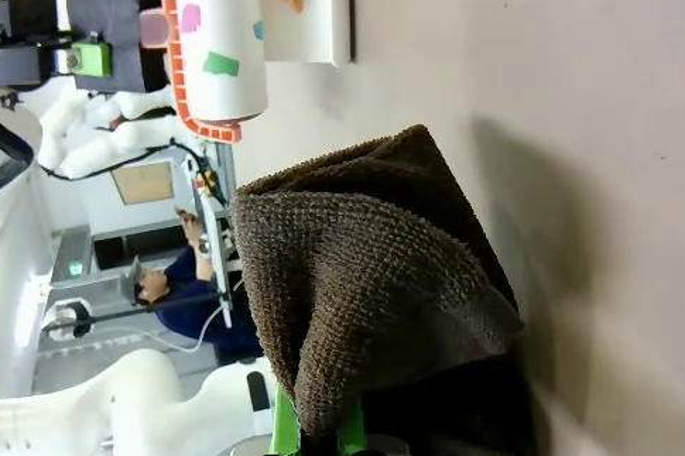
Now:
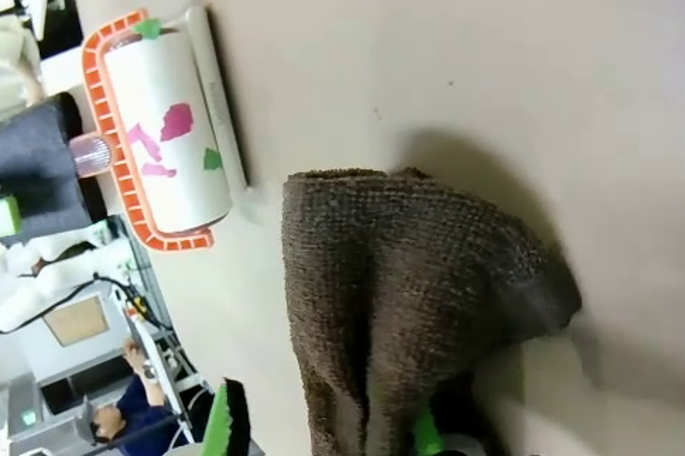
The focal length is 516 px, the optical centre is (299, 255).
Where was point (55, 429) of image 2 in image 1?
[99, 284]
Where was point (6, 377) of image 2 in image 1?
[61, 225]
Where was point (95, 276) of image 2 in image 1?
[171, 141]
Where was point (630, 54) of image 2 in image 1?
out of view
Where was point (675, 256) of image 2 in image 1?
out of view
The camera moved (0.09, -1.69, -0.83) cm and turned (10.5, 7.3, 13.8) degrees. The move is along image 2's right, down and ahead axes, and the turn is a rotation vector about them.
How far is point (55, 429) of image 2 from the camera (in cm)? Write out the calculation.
In image 1: (99, 284)
Lens distortion: too large to triangulate
Depth ~ 442.2 cm
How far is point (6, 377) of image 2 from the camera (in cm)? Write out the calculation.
In image 1: (61, 225)
Lens distortion: too large to triangulate
Depth ~ 485.2 cm
